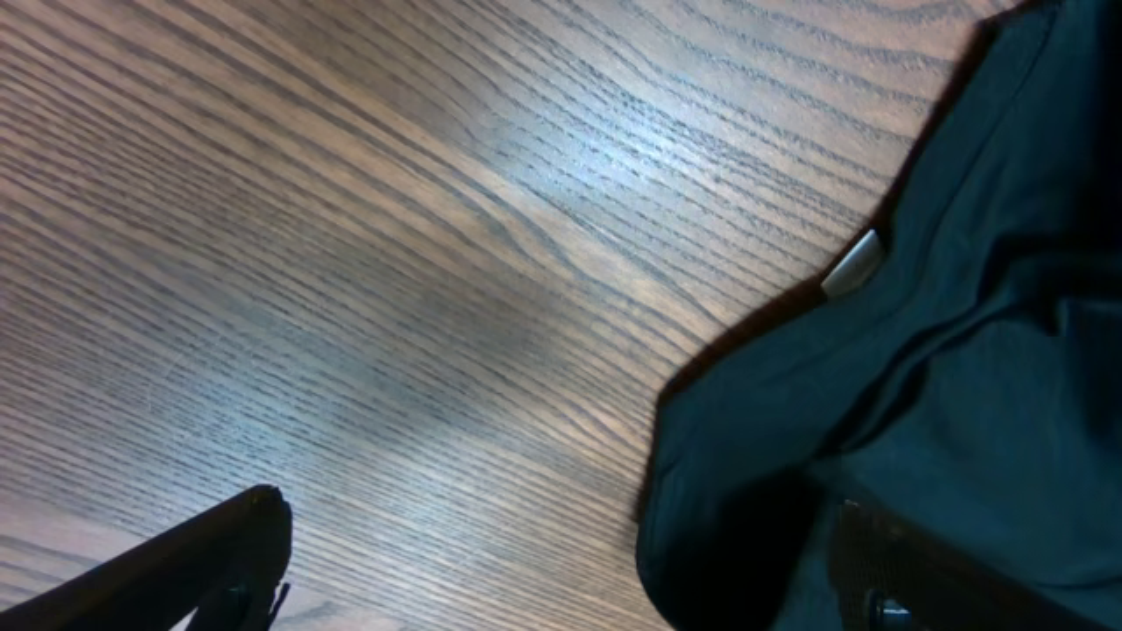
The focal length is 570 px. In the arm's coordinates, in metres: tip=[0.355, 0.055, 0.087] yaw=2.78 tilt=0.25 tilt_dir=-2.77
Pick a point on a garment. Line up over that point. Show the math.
Garment: at (924, 400)
Where the gripper would land: (507, 335)
Gap right in the picture: about 0.161 m
Gap up in the picture: about -0.032 m
Picture right, in the arm's axes = (cos(yaw), sin(yaw)) = (cos(2.78), sin(2.78)) = (-0.935, 0.354)
Picture up, in the arm's axes = (-sin(yaw), cos(yaw)) = (-0.354, -0.935)
Move = gap right * picture right + gap up * picture up = 0.161 * (-0.935, 0.354) + (-0.032) * (-0.354, -0.935) = (-0.139, 0.087) m
Target = tip + move = (0.355, 0.055) + (-0.139, 0.087) = (0.216, 0.142) m
Length of the move = sqrt((-0.139)^2 + 0.087^2) = 0.164 m
Lined up to begin with (within 0.02 m)? 0.164 >= 0.02, so no
